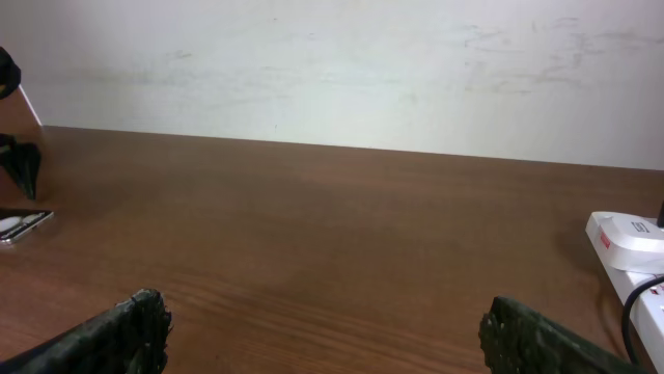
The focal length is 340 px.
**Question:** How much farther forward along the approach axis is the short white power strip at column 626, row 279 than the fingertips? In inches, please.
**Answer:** ~6 in.

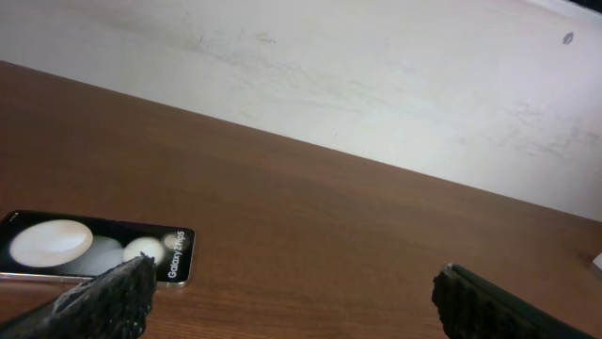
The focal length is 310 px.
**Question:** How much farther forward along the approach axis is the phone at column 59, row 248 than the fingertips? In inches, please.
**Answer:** ~5 in.

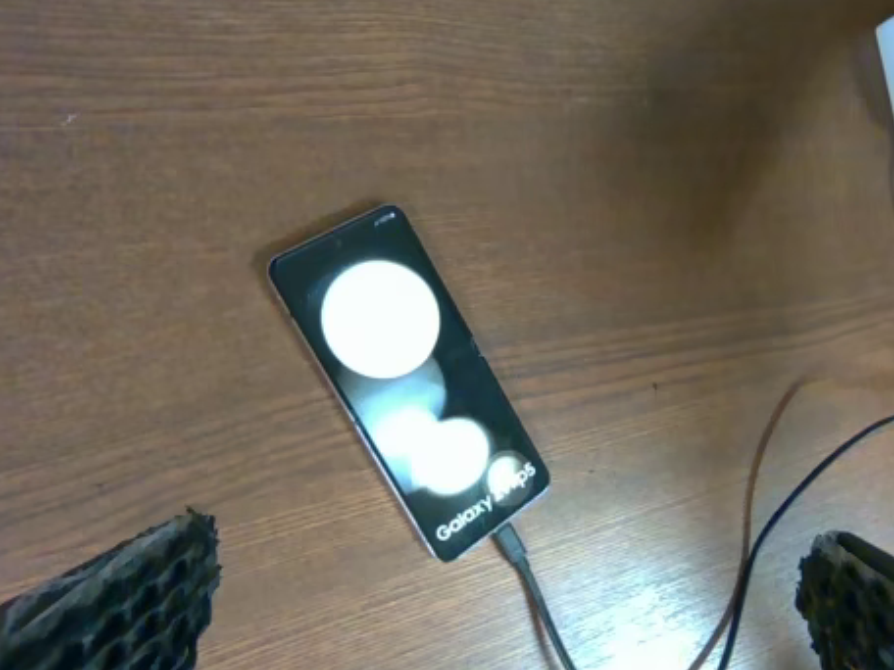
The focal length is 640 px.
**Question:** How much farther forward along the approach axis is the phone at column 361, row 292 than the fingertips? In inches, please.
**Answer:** ~8 in.

